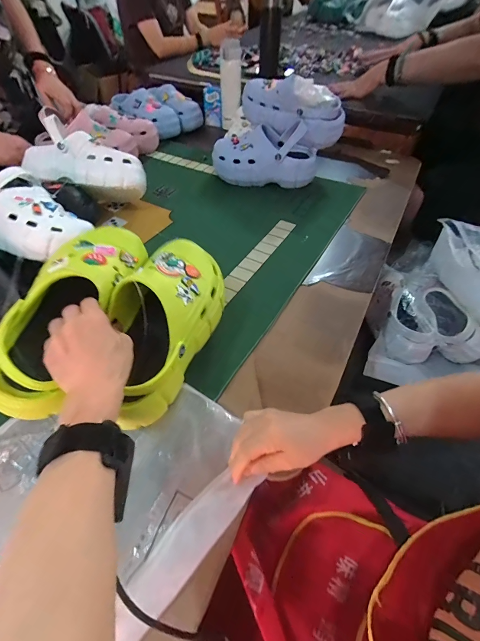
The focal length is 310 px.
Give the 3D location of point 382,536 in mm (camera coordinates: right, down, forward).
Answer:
(197, 299, 427)

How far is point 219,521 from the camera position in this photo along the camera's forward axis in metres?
0.321

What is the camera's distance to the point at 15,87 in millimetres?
828

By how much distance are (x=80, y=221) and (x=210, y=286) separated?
1.070 feet

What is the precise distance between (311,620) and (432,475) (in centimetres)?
33.4

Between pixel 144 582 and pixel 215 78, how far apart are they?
146.6cm

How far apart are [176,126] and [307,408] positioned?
1072mm

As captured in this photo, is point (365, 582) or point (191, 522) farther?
point (365, 582)

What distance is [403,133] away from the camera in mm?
1024

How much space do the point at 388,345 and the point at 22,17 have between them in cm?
131.8

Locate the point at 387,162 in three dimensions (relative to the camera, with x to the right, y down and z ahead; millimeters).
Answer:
(481, -513, 1003)

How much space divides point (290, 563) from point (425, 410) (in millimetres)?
293

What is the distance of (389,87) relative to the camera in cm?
103.2

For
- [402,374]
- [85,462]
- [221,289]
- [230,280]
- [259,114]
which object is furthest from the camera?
[259,114]

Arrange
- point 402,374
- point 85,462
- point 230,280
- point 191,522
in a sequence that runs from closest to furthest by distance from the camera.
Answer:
point 85,462 < point 191,522 < point 230,280 < point 402,374

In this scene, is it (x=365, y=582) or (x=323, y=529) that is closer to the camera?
(x=365, y=582)

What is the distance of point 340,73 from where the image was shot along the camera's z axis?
1.348m

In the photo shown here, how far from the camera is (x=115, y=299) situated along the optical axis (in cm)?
34.7

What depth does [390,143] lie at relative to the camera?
3.546ft

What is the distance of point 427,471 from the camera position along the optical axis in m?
0.573

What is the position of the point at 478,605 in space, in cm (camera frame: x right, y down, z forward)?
(15.8, 18.8, 20.3)

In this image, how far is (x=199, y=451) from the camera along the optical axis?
0.379 meters

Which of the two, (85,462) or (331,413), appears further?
(331,413)
